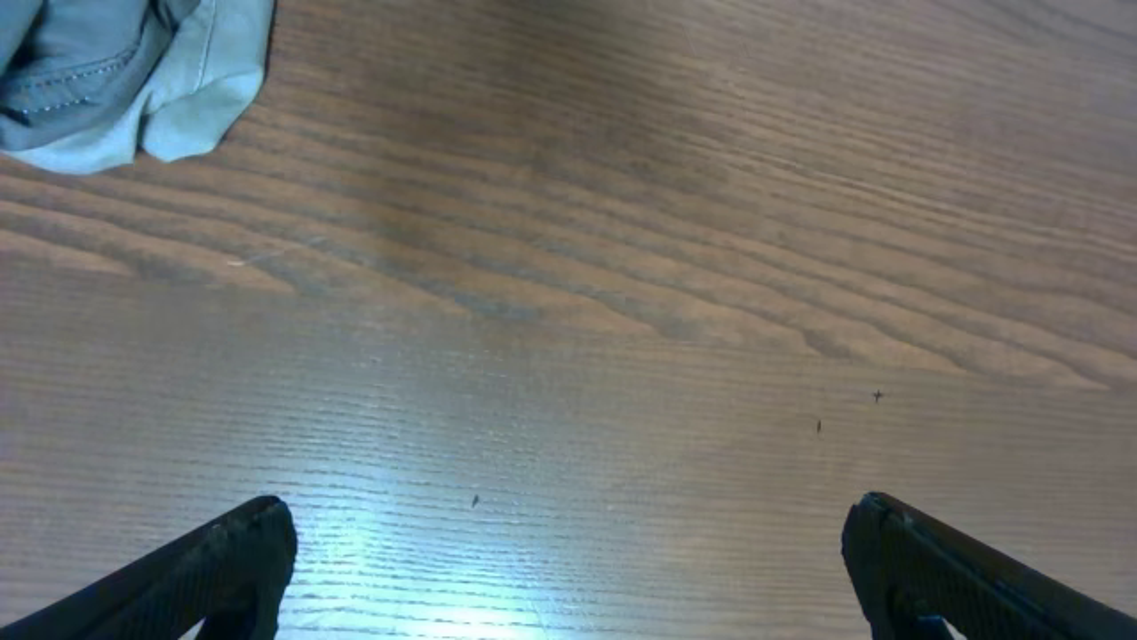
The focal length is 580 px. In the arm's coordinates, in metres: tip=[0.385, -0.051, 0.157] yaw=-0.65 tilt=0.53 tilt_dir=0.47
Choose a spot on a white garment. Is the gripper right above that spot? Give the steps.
White garment: pixel (196, 96)
Where the gripper would land: (477, 399)
Error right in the picture ≈ -0.110 m
Error up in the picture ≈ 0.120 m
Picture right, in the arm's axes = (cos(yaw), sin(yaw)) = (cos(-0.65), sin(-0.65)) = (0.796, -0.605)
Picture up, in the arm's axes = (-sin(yaw), cos(yaw)) = (0.605, 0.796)
Move = error right × picture right + error up × picture up = -0.110 × (0.796, -0.605) + 0.120 × (0.605, 0.796) = (-0.015, 0.162) m
Goal = tip + move = (0.385, -0.051) + (-0.015, 0.162) = (0.370, 0.111) m
Length of the move = √((-0.015)² + 0.162²) = 0.163 m
Lined up (within 0.02 m)? 0.163 ≥ 0.02, so no
